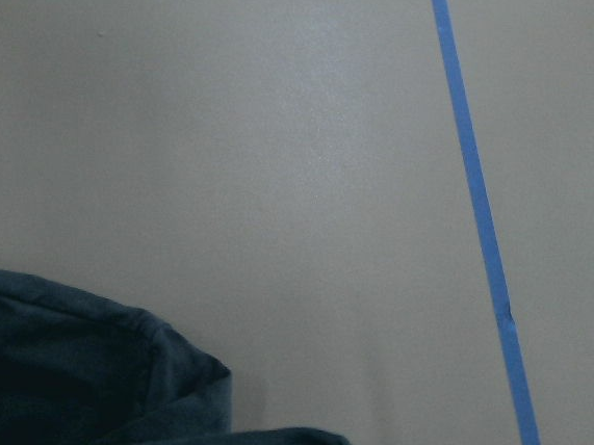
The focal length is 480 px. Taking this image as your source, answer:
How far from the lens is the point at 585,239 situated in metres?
0.28

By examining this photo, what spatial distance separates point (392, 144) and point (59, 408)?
0.23 m

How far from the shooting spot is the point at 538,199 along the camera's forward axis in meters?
0.29

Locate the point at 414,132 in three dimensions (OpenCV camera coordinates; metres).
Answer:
(0.071, -0.055, 0.293)

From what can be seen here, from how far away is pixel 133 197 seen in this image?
26.4cm

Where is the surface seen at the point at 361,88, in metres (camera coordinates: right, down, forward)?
(0.040, -0.083, 0.298)

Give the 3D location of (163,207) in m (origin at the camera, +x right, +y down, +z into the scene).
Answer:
(-0.073, -0.008, 0.265)

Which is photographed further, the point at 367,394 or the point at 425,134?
the point at 425,134

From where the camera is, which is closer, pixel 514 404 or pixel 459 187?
pixel 514 404

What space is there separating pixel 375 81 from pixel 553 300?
0.17 metres

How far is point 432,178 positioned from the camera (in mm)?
286

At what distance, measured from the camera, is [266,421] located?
0.786ft

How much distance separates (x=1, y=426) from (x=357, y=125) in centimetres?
24.4

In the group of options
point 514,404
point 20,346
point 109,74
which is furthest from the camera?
point 109,74

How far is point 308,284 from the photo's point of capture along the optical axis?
0.26 m

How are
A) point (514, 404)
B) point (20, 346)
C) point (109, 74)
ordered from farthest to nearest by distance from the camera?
point (109, 74) → point (514, 404) → point (20, 346)

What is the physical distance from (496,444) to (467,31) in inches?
9.86

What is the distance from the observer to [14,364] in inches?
9.08

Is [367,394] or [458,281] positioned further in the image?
[458,281]

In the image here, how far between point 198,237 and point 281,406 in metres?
0.10

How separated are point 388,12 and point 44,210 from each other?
24.2cm

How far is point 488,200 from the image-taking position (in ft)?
0.94

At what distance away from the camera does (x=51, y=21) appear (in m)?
0.29
